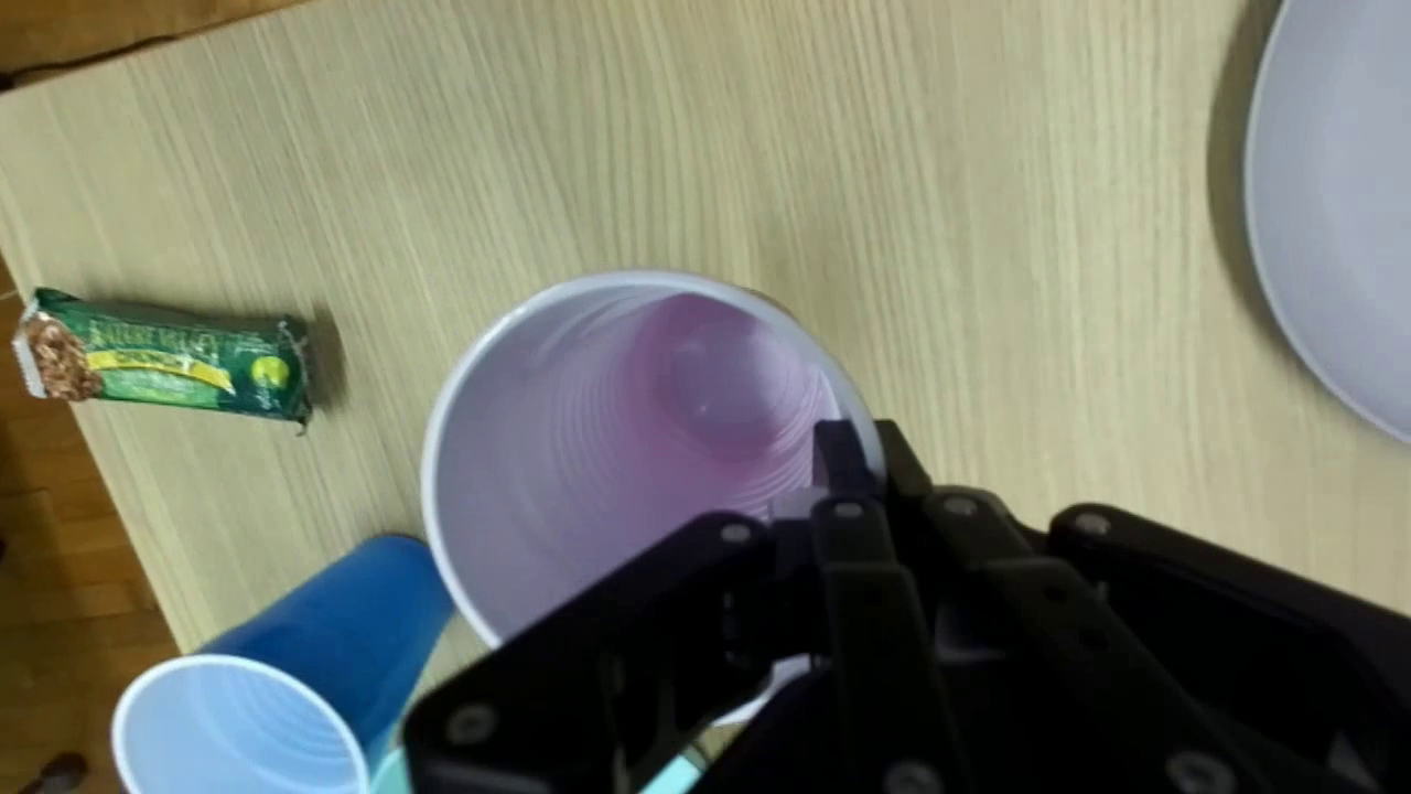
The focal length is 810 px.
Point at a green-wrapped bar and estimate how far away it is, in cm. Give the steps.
Position in the image: (164, 355)
Edge pixels: (14, 336), (311, 375)
Span in pixels = sqrt((311 - 14)**2 + (375 - 336)**2) = 300 px
Real span ~ 12.8 cm
Distance = focal length * real span / span in pixels = 810 * 12.8 / 300 = 34.6 cm
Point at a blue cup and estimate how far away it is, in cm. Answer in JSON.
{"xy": [303, 652], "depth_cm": 29.0}
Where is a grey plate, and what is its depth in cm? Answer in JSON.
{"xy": [1344, 220], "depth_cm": 29.6}
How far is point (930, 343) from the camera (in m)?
0.329
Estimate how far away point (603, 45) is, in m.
0.311
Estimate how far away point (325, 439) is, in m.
0.372
